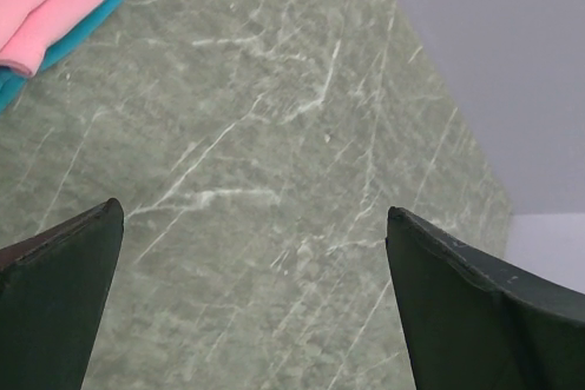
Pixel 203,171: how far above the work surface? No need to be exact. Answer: It's 0 centimeters up.
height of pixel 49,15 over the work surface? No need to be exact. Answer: It's 7 centimeters up.
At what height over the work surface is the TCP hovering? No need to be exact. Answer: The tips are 20 centimeters up.
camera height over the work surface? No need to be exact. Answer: It's 30 centimeters up.
